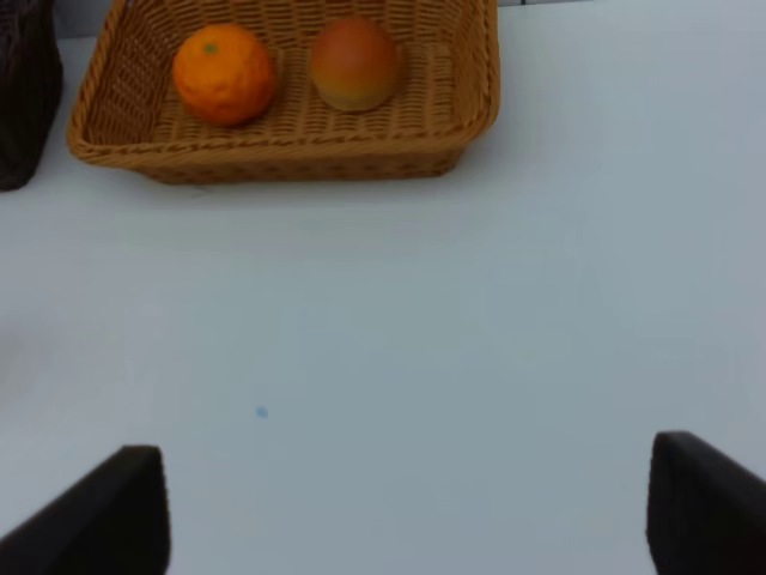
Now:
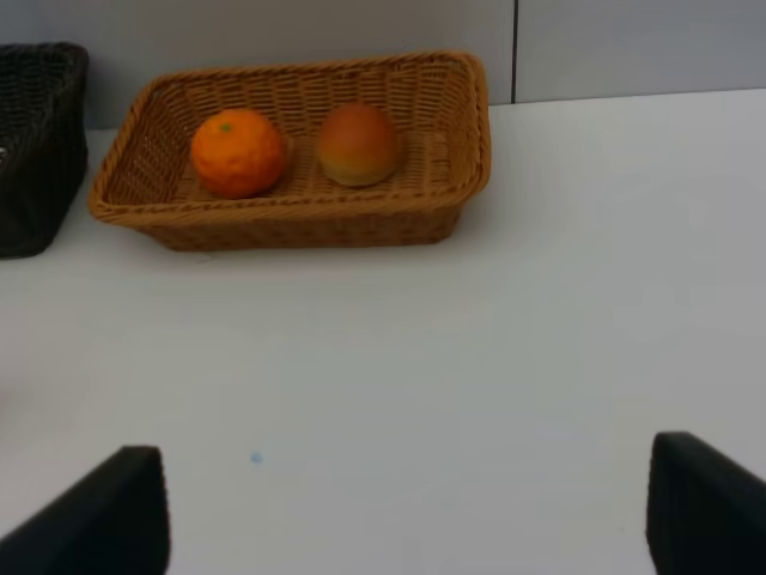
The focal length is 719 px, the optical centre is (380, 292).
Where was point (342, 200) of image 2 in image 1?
[340, 140]
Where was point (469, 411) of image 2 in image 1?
[474, 364]
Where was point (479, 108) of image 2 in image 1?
[487, 24]
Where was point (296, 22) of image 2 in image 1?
out of view
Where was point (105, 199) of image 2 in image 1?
[86, 136]
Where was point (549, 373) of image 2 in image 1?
[556, 323]
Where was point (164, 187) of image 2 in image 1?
[147, 112]
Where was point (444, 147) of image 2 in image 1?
[448, 63]
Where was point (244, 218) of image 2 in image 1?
[236, 159]
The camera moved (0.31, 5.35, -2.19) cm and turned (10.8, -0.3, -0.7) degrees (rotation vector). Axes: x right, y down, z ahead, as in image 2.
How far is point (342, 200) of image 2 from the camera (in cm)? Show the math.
In image 1: (340, 140)
Lens distortion: small
Corrected for the turn = (340, 140) rotated by (-10.8, 0.3, 0.7) degrees = (346, 277)
Parallax in y = 277 - 200 = 77 px
Pixels from centre = 277 - 292 = -15 px
Depth = (focal length * move down - pixels from centre * move ahead) / parallax = (719 * 5.35 - (-15) * (-2.19)) / 77 = (3846.65 - 32.85) / 77 = 3813.8 / 77 = 49.5 cm
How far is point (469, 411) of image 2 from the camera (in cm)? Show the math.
In image 1: (474, 364)
Lens distortion: small
Corrected for the turn = (474, 364) rotated by (-10.8, 0.3, 0.7) degrees = (480, 507)
Parallax in y = 507 - 411 = 96 px
Pixels from centre = 507 - 292 = 215 px
Depth = (focal length * move down - pixels from centre * move ahead) / parallax = (719 * 5.35 - 215 * (-2.19)) / 96 = (3846.65 - (-470.85)) / 96 = 4317.5 / 96 = 45.0 cm
